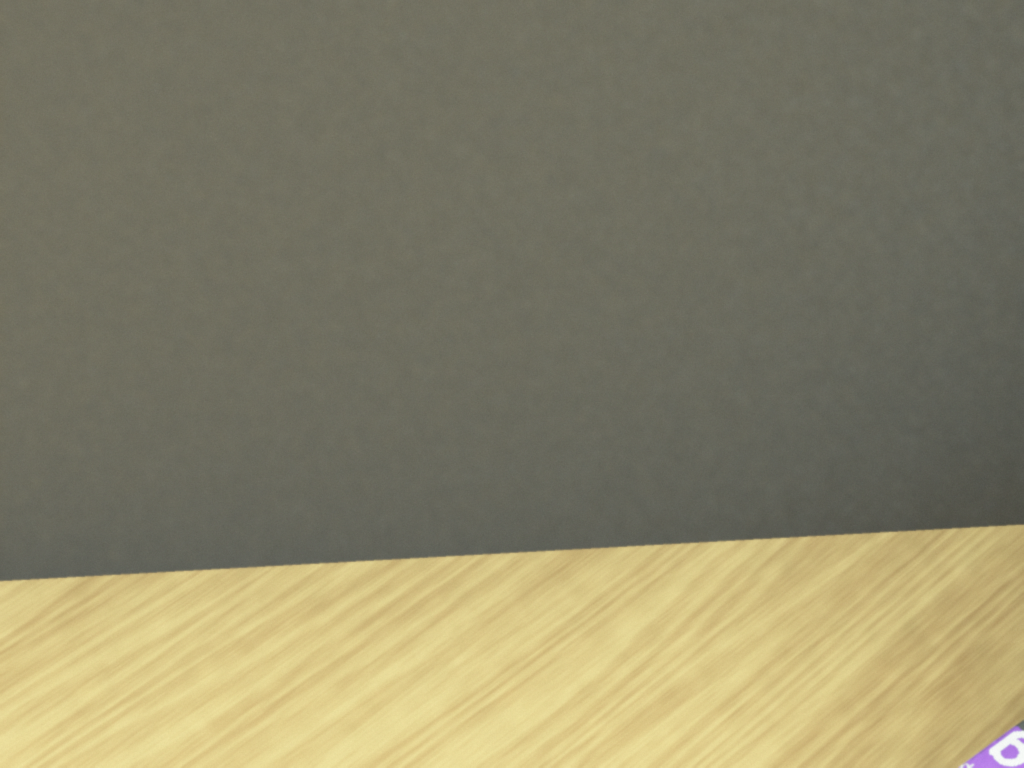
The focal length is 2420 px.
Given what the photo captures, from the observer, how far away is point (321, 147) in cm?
53.3

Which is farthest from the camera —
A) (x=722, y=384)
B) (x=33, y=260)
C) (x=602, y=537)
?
(x=602, y=537)

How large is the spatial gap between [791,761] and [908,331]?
0.110 metres

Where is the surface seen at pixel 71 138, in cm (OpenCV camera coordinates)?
(-9.5, -5.3, 52.4)

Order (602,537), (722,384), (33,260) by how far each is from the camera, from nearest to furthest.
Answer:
(33,260), (722,384), (602,537)

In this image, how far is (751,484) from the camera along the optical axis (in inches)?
24.86

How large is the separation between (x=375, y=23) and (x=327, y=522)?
6.43 inches

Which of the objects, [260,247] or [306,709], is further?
[306,709]

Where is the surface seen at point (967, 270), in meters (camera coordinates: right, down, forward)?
(0.109, -0.027, 0.580)

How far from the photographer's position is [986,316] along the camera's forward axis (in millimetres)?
593

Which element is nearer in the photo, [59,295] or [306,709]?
[59,295]

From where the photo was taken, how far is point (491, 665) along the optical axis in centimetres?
61.8

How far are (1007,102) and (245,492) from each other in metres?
0.213

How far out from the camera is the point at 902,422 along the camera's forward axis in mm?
619

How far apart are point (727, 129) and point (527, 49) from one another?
5.2 cm

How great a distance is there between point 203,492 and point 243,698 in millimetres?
53

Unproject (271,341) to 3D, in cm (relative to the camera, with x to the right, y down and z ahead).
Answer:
(-5.7, -1.0, 57.6)

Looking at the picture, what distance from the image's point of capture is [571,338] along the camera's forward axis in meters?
0.585

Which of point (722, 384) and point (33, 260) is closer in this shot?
point (33, 260)

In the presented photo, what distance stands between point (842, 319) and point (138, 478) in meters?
0.179

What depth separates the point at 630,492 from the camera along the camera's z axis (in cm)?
62.9

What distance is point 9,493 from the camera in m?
0.606

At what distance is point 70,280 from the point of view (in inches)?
21.84
